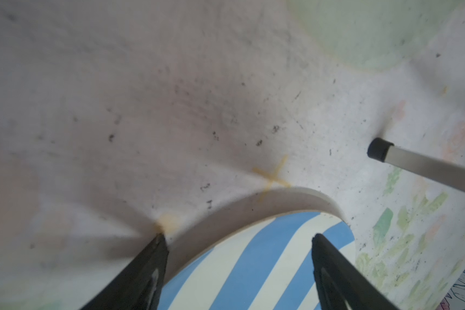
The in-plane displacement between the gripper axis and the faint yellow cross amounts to 1.8 centimeters to the right and 2.0 centimeters up.
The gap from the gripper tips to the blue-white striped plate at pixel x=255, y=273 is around 5.0 centimeters.
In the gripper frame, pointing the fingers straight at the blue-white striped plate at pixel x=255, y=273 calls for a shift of 1.0 centimeters to the right and 4.7 centimeters down.
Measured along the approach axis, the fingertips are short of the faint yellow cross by 3.0 centimeters.
